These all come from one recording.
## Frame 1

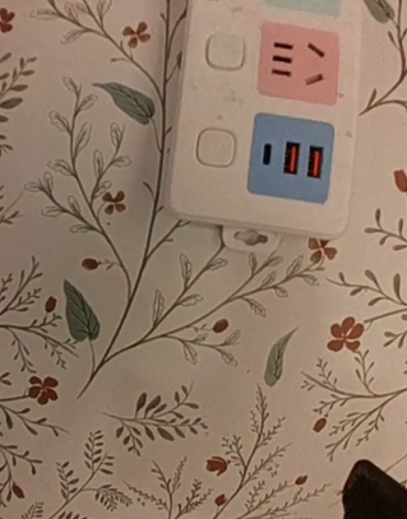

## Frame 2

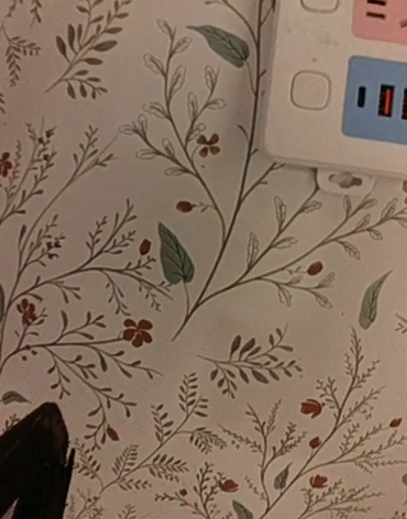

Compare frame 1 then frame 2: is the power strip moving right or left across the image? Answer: Right
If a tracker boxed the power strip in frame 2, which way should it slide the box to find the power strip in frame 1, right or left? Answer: Left
